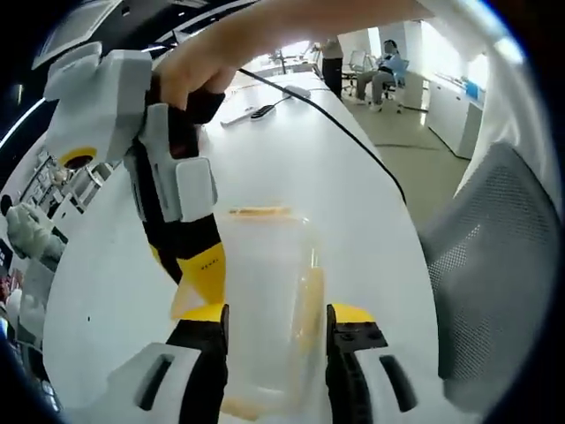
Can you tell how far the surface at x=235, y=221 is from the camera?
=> About 29 centimeters.
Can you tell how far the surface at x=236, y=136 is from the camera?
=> About 51 centimeters.
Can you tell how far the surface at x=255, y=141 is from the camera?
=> About 45 centimeters.
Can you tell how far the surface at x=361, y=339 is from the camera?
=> About 6 centimeters.
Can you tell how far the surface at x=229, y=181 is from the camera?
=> About 36 centimeters.
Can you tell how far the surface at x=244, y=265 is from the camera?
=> About 24 centimeters.
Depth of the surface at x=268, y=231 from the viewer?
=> About 26 centimeters.
